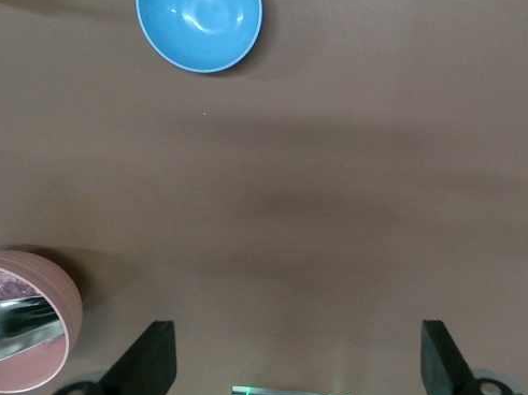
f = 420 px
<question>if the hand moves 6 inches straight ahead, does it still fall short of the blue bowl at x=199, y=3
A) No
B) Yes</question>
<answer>B</answer>
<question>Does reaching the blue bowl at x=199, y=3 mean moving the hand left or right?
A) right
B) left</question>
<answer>B</answer>
